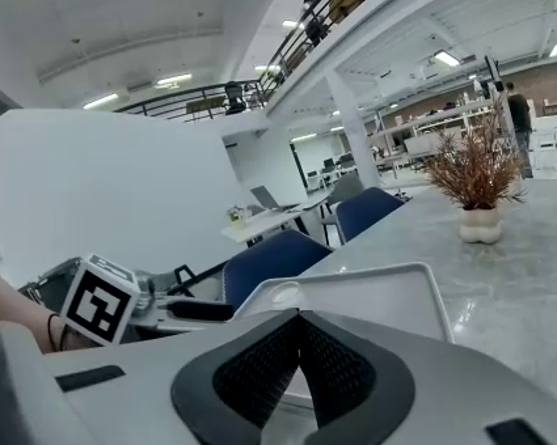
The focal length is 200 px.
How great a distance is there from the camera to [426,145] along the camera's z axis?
1921 mm

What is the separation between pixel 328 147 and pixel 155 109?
5.693 meters

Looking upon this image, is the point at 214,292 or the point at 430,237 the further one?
the point at 214,292

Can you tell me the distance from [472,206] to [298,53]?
4.412 meters

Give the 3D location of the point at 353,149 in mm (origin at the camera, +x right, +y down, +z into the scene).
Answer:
(1189, -1170, 2906)

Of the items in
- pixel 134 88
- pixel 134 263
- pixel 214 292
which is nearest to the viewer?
pixel 214 292

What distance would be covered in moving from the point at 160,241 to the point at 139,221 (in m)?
0.390

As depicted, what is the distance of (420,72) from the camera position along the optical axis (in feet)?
5.815

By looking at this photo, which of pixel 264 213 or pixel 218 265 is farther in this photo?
pixel 218 265

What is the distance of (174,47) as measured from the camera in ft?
14.217

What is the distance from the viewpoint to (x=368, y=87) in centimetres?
397.4

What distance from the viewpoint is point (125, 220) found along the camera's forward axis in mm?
2342

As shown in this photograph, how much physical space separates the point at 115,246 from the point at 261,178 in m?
3.890

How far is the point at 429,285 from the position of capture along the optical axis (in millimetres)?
272

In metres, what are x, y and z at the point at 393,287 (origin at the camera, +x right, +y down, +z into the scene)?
(0.206, 0.121, 0.316)

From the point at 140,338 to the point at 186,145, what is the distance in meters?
3.131

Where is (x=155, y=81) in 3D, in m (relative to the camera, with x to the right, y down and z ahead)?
(-4.303, -4.669, 5.306)

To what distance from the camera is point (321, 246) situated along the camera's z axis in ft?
2.254

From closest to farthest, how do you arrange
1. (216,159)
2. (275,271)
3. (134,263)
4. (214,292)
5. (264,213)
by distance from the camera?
(275,271) → (214,292) → (264,213) → (134,263) → (216,159)

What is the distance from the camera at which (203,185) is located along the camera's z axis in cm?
289.2

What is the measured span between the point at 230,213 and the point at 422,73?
2924 millimetres

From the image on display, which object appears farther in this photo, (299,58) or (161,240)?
(299,58)

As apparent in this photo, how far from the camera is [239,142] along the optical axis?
509.0cm
